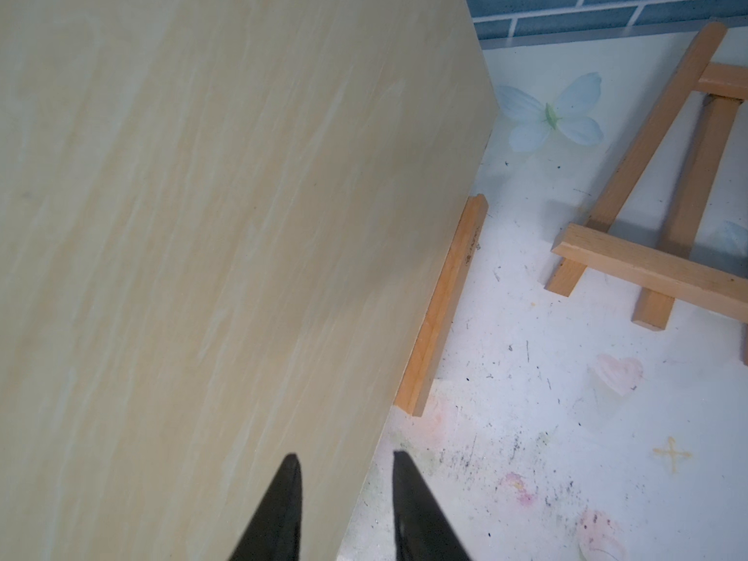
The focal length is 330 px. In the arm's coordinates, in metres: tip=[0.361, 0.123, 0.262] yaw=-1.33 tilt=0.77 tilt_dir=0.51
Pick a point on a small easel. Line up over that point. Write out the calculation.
Small easel: at (692, 275)
Where the gripper would land: (397, 410)
Error right in the image ≈ 0.235 m
Error up in the image ≈ 0.101 m
Image right, in the arm's axes = (cos(yaw), sin(yaw)) = (cos(-1.33), sin(-1.33)) = (0.238, -0.971)
Image up, in the arm's axes = (-sin(yaw), cos(yaw)) = (0.971, 0.238)
Move = error right * image right + error up * image up = 0.235 * (0.238, -0.971) + 0.101 * (0.971, 0.238) = (0.154, -0.204) m
Target = tip + move = (0.361, 0.123) + (0.154, -0.204) = (0.515, -0.081) m
Length of the move = sqrt(0.154^2 + (-0.204)^2) = 0.256 m
Lined up before moving (within 0.02 m)? 0.256 >= 0.02, so no
